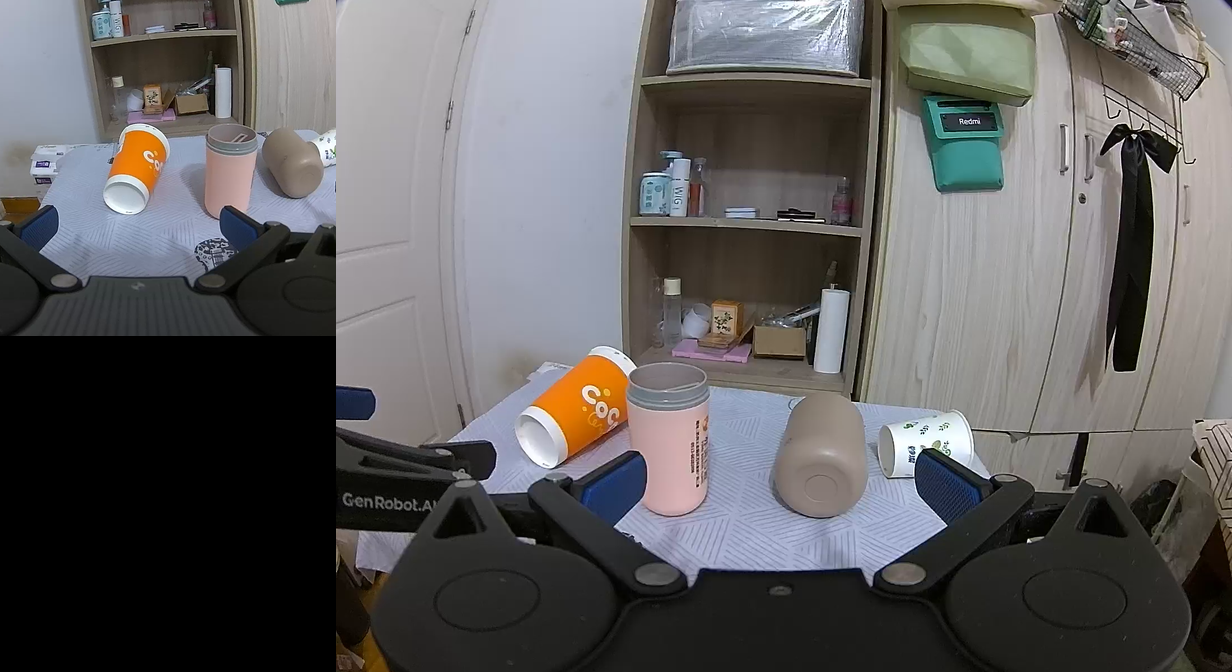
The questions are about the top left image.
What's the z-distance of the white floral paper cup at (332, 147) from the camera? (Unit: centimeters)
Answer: It's roughly 38.8 centimeters from the lens.
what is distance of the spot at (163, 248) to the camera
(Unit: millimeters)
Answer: Roughly 291 millimeters.
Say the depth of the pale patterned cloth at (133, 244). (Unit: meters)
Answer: That's 0.297 meters.
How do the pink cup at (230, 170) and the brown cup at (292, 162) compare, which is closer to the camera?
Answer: The pink cup, by the look of it.
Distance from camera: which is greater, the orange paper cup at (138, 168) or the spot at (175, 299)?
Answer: It's the orange paper cup at (138, 168).
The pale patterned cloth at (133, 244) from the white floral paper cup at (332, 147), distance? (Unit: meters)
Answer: Estimated: 0.377 meters.
